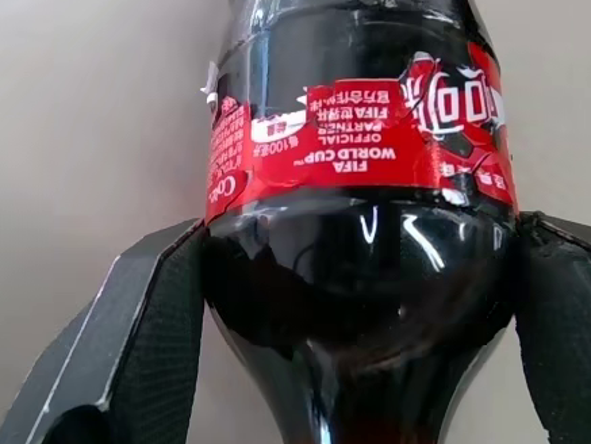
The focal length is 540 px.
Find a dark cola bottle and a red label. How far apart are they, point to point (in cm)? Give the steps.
Dark cola bottle: at (360, 219), depth: about 7.9 cm
Red label: at (426, 126), depth: about 8.7 cm
Difference in the image plane: about 1.9 cm
Depth difference = 8.7 - 7.9 = 0.8 cm
Total distance = sqrt(difference in the image plane^2 + depth difference^2) = sqrt(1.9^2 + 0.8^2) = 2.1 cm
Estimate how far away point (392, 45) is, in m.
0.091
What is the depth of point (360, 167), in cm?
8.3
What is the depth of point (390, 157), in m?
0.083
